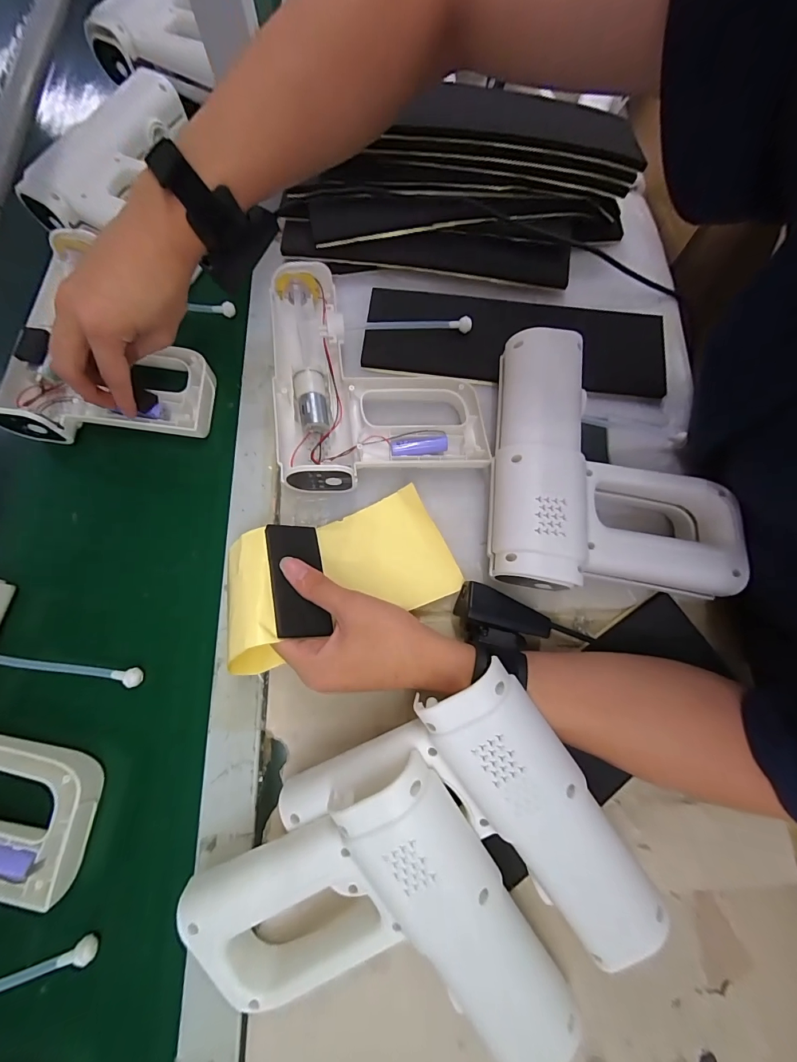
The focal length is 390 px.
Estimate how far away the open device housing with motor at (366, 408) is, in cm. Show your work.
Opposite edges: (326, 266), (327, 493)
Physical size ≈ 20.9 cm
Size in pixels = √((327 − 326)² + (493 − 266)²) = 227 px
Depth = focal length × physical size / size in pixels = 390 × 20.9 / 227 = 35.9 cm
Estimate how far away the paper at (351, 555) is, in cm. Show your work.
Opposite edges: (226, 638), (448, 547)
Physical size ≈ 19.0 cm
Size in pixels = √((448 − 226)² + (638 − 547)²) = 240 px
Depth = focal length × physical size / size in pixels = 390 × 19.0 / 240 = 30.9 cm
